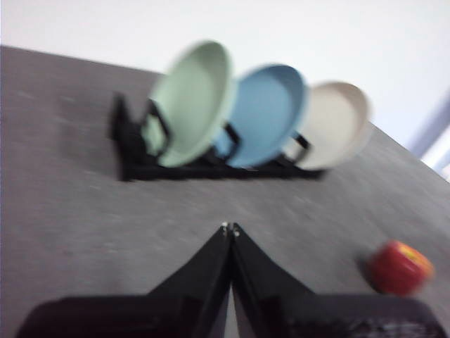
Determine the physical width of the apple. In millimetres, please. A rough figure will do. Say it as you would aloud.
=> Seventy-five millimetres
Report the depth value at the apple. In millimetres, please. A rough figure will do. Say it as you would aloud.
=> Four hundred seventeen millimetres
